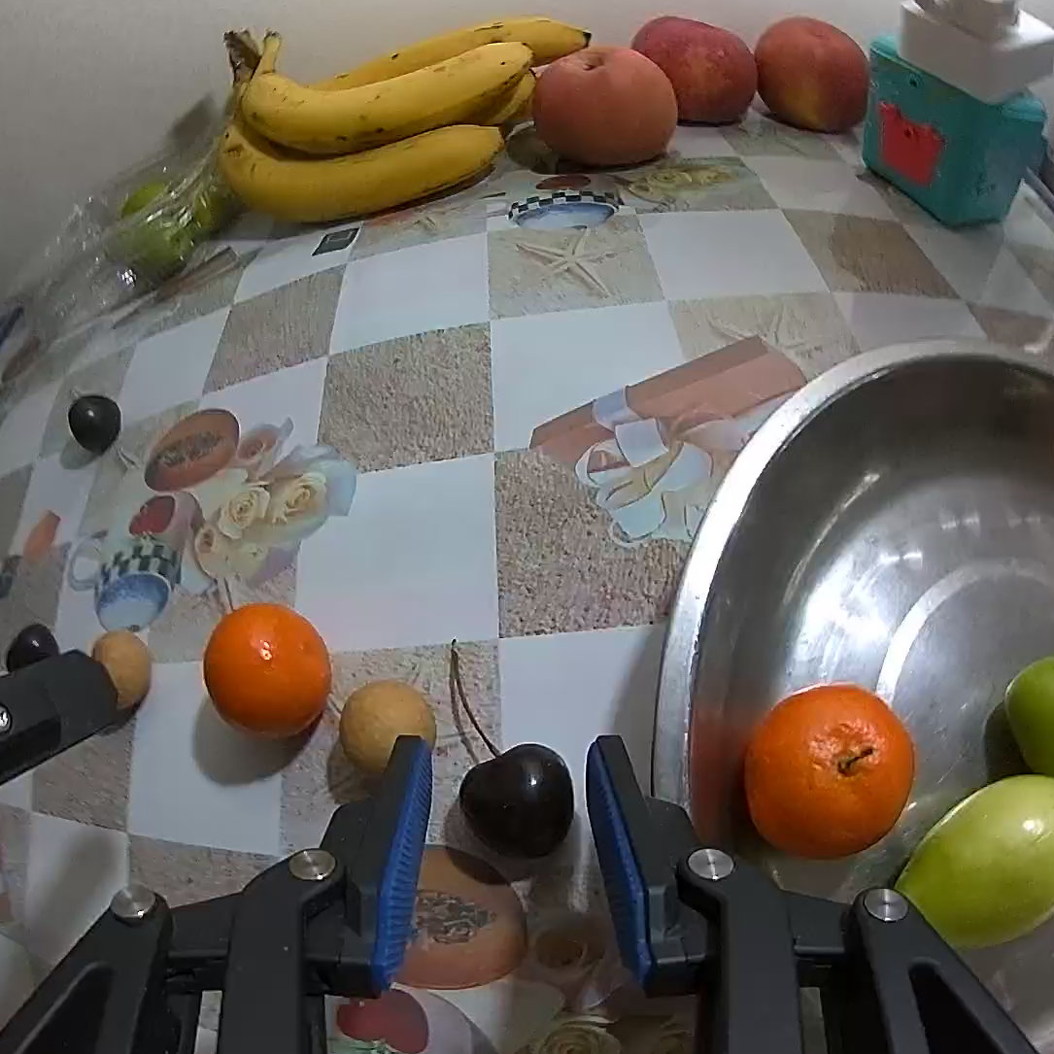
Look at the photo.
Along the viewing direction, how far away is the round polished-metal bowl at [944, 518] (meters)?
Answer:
0.145 m
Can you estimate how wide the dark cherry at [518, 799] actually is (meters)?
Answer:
0.026 m
